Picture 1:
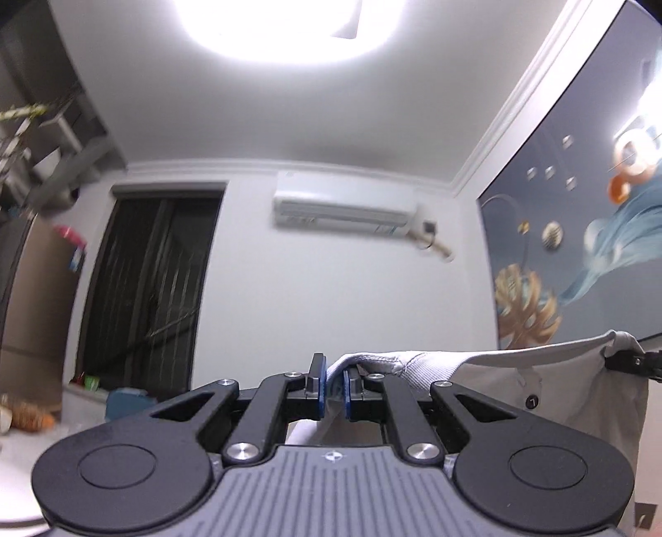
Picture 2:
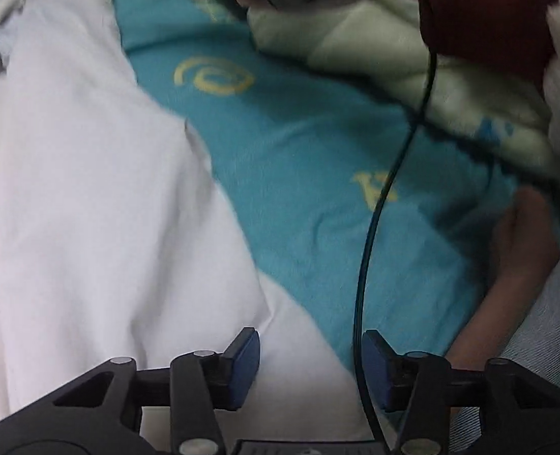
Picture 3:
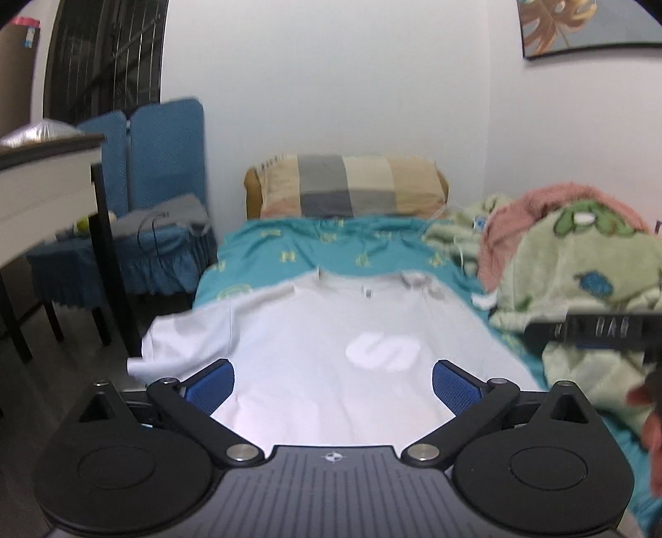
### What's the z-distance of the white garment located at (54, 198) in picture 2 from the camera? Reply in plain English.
Around 0.6 ft.

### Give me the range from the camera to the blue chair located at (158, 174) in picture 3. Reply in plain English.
Approximately 3.8 ft.

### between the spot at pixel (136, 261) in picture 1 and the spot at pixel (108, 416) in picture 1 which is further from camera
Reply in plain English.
My answer is the spot at pixel (136, 261) in picture 1.

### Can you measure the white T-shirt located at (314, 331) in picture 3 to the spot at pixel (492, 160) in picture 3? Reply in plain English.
I'd say 4.4 ft.

